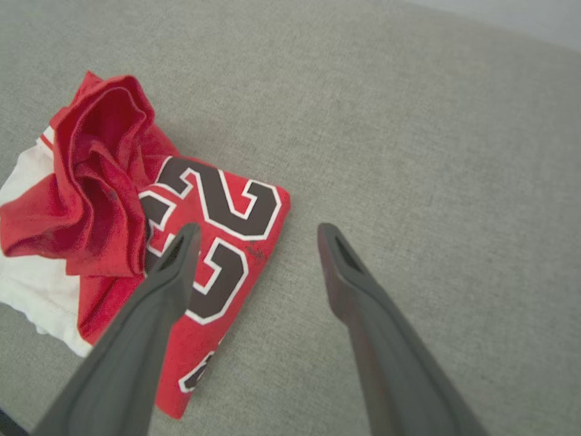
Find the depth of the garment at pixel <112, 206>. (Unit: mm) Use a full sentence. Answer: From the lens, the garment at pixel <112, 206> is about 149 millimetres away.
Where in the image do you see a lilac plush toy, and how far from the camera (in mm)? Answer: The camera can't see the lilac plush toy from here.
